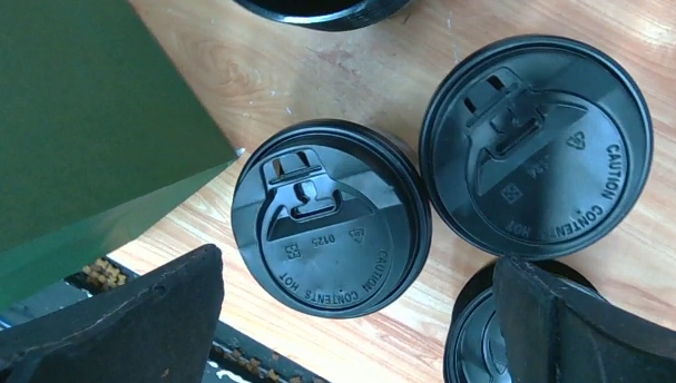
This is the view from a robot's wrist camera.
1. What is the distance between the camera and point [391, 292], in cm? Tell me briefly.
I'd say 19.9 cm.
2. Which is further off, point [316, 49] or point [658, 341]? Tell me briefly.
The farther one is point [316, 49].
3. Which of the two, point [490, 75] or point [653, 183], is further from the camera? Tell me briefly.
Point [653, 183] is more distant.
